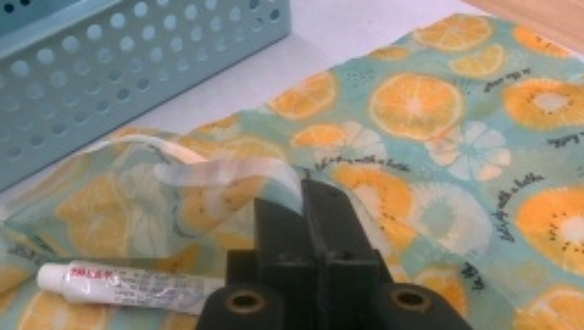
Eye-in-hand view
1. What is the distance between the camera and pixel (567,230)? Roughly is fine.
23 centimeters.
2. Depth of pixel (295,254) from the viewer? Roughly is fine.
8 centimeters.
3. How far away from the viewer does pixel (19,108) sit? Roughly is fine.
26 centimeters.
